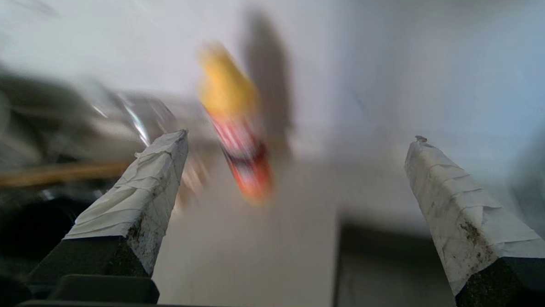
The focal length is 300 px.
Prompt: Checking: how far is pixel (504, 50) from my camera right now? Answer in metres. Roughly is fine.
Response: 0.29

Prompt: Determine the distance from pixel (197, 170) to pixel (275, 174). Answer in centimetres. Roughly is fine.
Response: 12

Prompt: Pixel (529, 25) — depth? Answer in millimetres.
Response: 270

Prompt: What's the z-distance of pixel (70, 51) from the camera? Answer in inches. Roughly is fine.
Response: 16

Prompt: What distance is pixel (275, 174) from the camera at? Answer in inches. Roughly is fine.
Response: 18

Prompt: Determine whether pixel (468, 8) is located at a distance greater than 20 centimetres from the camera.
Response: Yes

